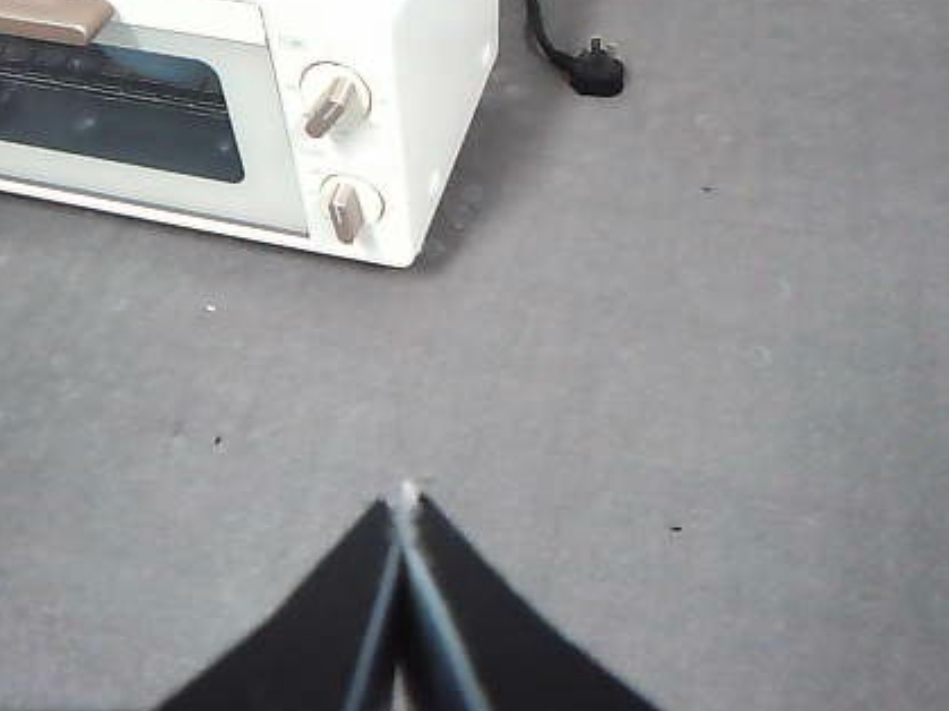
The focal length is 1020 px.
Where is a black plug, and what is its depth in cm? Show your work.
Position in the image: (596, 73)
Edges: (579, 55), (618, 93)
Apparent size = √((618 - 579)² + (93 - 55)²) = 54 px
Real size ≈ 3.8 cm
Depth = focal length · real size / apparent size = 1020 · 3.8 / 54 = 71.8 cm
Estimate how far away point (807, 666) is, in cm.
47.0
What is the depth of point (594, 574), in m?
0.502
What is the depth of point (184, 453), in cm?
55.6
